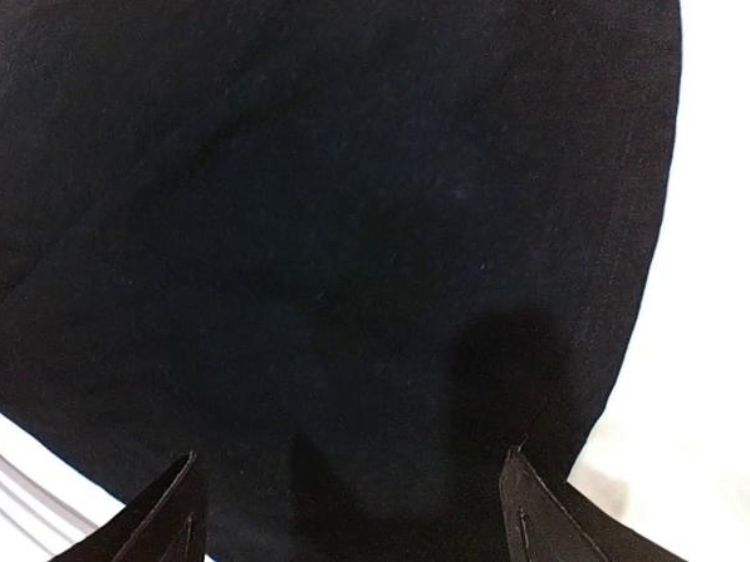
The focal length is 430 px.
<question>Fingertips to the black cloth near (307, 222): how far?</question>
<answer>8.9 centimetres</answer>
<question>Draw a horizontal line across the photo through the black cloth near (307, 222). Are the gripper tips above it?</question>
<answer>no</answer>
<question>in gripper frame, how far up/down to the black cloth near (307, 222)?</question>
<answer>3.6 centimetres up</answer>
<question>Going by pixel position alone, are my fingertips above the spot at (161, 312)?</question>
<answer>no</answer>
